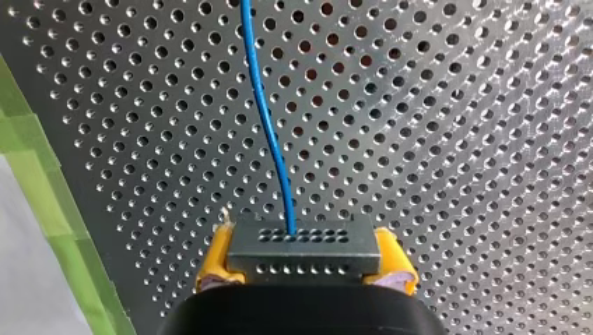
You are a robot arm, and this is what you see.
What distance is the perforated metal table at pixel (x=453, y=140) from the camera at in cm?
Around 32.5 centimeters
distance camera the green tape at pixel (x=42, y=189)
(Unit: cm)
Around 35.2 centimeters
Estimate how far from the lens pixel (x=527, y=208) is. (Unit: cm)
Around 35.3 centimeters
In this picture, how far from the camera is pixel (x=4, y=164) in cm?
Around 34.3 centimeters
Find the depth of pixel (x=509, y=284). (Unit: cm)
Around 38.4 centimeters
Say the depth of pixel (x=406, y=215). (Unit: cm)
Around 35.6 centimeters
